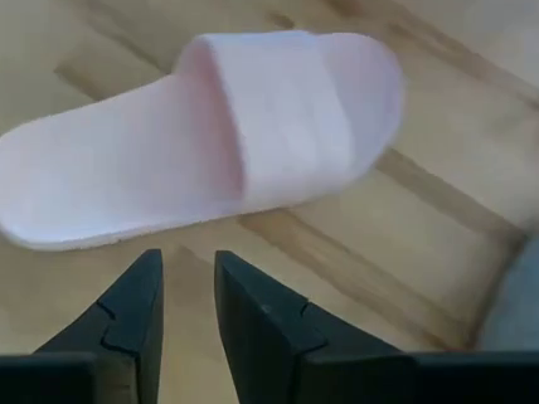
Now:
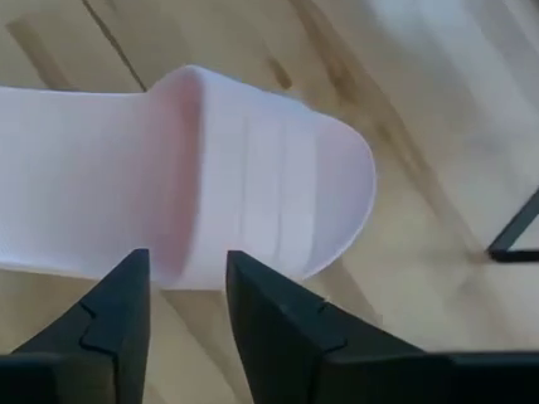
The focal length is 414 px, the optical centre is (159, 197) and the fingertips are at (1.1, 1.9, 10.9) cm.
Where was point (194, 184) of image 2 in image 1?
[232, 127]
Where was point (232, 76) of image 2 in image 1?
[234, 31]
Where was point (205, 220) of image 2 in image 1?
[251, 153]
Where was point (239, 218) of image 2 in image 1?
[279, 141]
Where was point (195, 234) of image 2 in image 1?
[246, 167]
